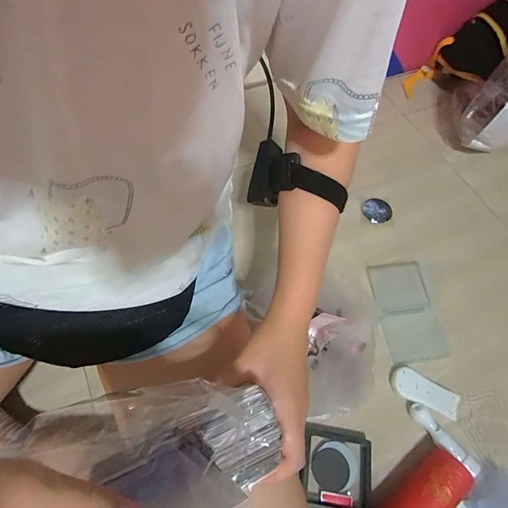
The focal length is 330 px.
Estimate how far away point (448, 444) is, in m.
0.451
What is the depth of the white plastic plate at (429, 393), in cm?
49.0
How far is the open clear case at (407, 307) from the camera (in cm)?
55.4
